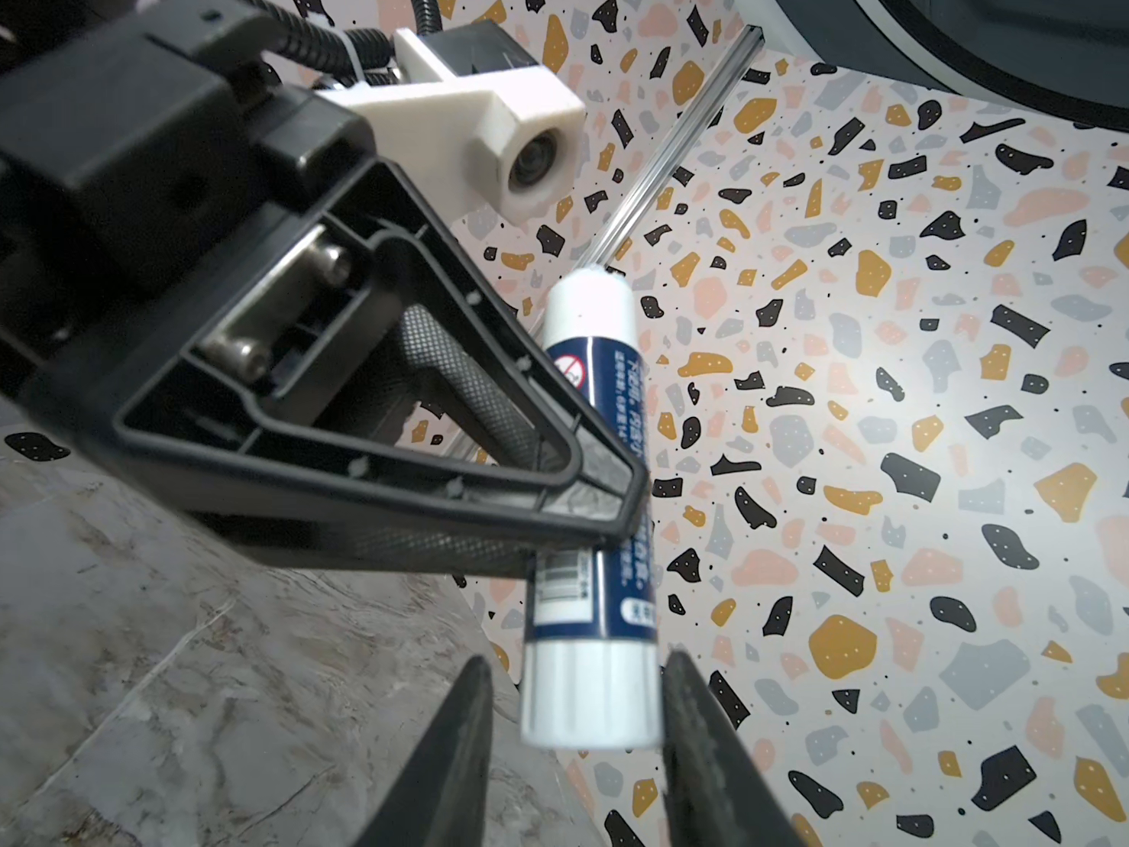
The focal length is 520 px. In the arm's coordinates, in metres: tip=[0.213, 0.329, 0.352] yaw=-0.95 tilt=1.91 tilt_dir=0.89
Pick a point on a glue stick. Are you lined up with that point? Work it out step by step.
Glue stick: at (592, 671)
Where the gripper would land if it went straight down: (572, 679)
Offset right in the picture ≈ -0.002 m
Offset up in the picture ≈ -0.010 m
Picture right, in the arm's axes = (cos(yaw), sin(yaw)) = (cos(-0.95), sin(-0.95)) = (0.582, -0.813)
Picture up, in the arm's axes = (-sin(yaw), cos(yaw)) = (0.813, 0.582)
Move = offset right × picture right + offset up × picture up = -0.002 × (0.582, -0.813) + (-0.010) × (0.813, 0.582) = (-0.009, -0.004) m
Target = tip + move = (0.213, 0.329) + (-0.009, -0.004) = (0.204, 0.325) m
Distance to move = √((-0.009)² + (-0.004)²) = 0.010 m
Lined up (within 0.02 m)? 0.010 < 0.02, so yes
